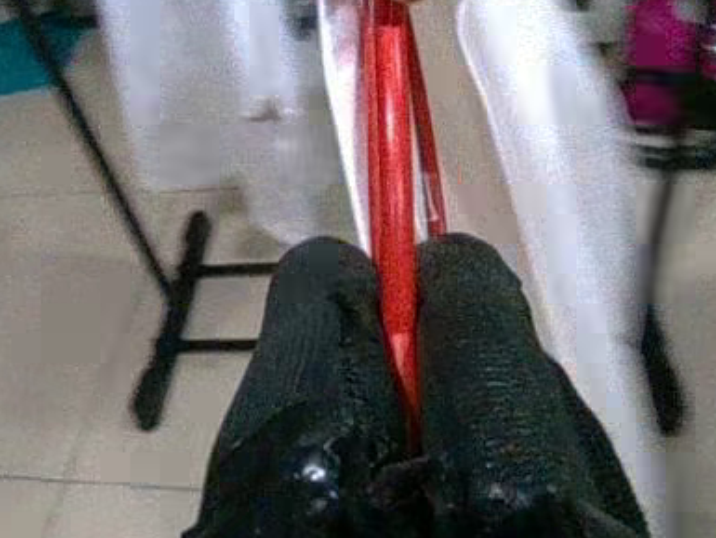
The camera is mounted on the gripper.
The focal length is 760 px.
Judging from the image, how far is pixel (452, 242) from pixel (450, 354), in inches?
0.8
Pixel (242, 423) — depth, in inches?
2.7
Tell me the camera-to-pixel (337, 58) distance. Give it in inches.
5.6
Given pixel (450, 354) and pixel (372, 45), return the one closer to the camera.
pixel (450, 354)
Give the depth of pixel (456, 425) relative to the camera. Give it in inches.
2.5
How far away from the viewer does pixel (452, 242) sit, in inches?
3.5
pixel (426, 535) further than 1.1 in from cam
yes
